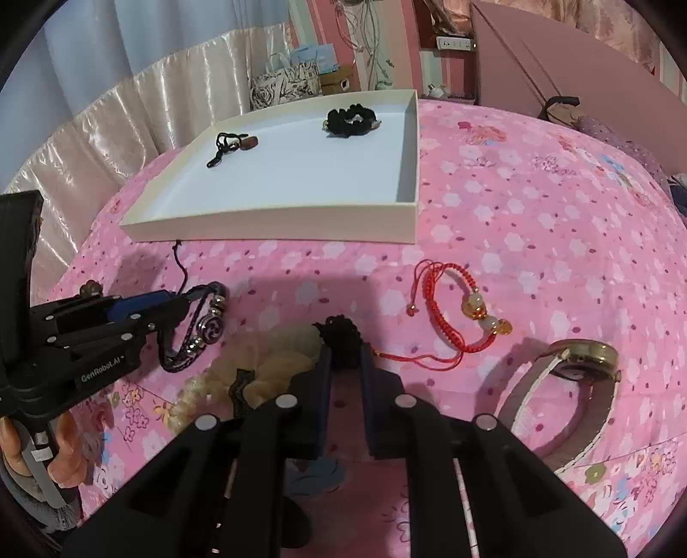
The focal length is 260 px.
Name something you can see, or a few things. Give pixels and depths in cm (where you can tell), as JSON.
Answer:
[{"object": "cream scrunchie", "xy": [265, 356], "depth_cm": 12.7}, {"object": "red cord bracelet", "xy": [455, 308]}, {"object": "wristwatch", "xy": [575, 369]}]

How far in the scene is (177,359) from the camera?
148mm

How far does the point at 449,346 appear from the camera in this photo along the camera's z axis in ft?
0.418

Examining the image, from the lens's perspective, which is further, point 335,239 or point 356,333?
point 335,239

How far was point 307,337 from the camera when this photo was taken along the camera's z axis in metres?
0.131

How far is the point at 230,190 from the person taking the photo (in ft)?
0.851

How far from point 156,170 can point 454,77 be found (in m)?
1.198

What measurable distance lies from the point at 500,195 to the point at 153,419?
30.9cm

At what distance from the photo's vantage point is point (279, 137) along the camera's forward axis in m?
0.315

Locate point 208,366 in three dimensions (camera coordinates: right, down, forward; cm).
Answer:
(-8.6, 5.4, 14.6)

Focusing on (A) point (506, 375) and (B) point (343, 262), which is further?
(B) point (343, 262)

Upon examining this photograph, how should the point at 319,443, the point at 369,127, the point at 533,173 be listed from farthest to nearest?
the point at 369,127
the point at 533,173
the point at 319,443

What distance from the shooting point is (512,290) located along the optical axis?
136mm

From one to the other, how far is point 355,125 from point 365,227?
0.581ft

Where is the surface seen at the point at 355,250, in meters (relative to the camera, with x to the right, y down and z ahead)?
(0.008, -0.021, 0.176)

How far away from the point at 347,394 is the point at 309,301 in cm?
6.2

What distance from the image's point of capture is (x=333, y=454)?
0.351ft

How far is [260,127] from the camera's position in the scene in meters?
0.348
